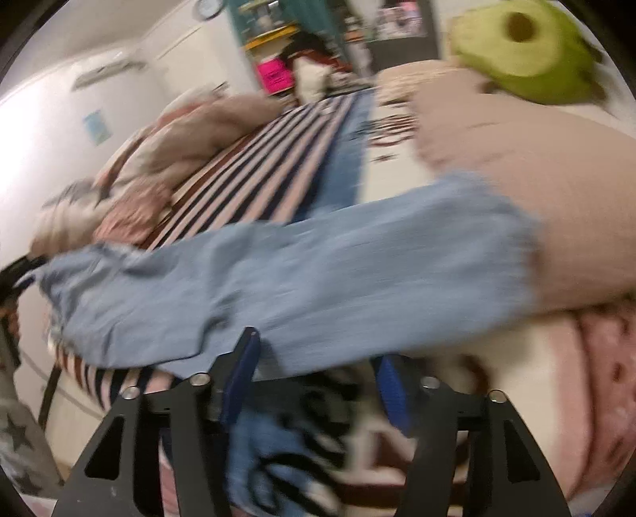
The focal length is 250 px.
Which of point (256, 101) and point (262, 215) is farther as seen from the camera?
point (256, 101)

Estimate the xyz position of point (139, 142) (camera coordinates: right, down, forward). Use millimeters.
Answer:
(-685, -506, 692)

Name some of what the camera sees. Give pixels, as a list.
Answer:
- light blue denim pants (310,278)
- green avocado plush (524,47)
- beige pillow (557,170)

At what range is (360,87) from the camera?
4.747 feet

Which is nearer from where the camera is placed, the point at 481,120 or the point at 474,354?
the point at 474,354

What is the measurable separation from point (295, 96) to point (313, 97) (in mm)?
249

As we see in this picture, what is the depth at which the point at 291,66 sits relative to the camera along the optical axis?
4.957ft

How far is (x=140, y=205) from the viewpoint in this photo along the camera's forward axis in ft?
1.715

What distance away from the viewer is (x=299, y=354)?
0.123 metres

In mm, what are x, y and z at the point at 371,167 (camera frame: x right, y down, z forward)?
(96, -167, 365)

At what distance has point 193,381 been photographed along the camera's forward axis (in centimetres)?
6.9

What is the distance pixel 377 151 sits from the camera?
401mm

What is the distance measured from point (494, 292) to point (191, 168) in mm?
958

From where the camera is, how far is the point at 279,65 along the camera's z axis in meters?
1.915

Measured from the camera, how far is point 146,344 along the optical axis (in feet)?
0.655

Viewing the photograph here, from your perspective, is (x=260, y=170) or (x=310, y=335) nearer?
(x=310, y=335)

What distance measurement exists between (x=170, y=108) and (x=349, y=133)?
2.585ft

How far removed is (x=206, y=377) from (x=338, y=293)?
81mm
